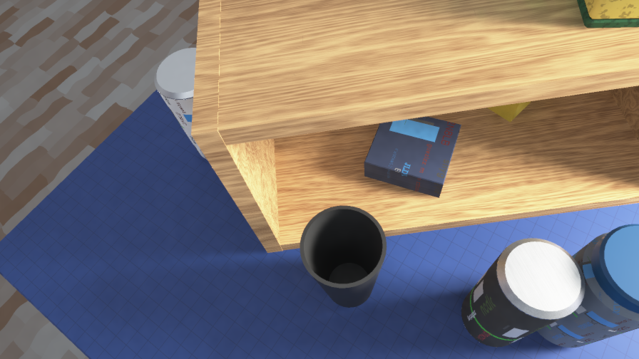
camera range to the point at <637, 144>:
435 mm
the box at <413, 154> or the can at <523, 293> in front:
The can
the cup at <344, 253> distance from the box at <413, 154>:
121 mm
